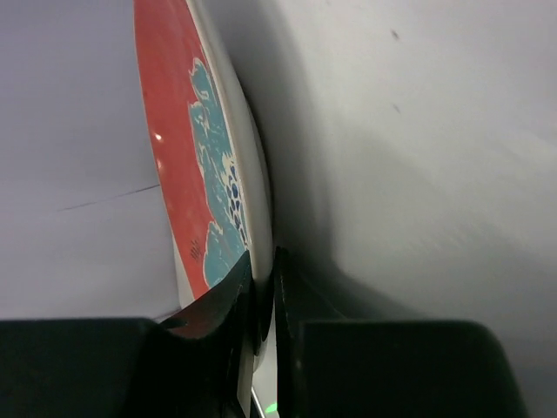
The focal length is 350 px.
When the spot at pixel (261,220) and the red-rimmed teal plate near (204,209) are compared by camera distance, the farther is the red-rimmed teal plate near (204,209).
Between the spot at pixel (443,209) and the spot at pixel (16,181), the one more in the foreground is the spot at pixel (443,209).
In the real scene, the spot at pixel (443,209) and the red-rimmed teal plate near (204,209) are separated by 169 mm, point to point.
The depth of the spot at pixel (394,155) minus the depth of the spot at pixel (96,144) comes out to -298 mm.
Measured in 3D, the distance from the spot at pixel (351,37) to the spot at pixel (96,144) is 368 mm.
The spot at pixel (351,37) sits 74 mm from the camera.
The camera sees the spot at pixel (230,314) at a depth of 79 mm.
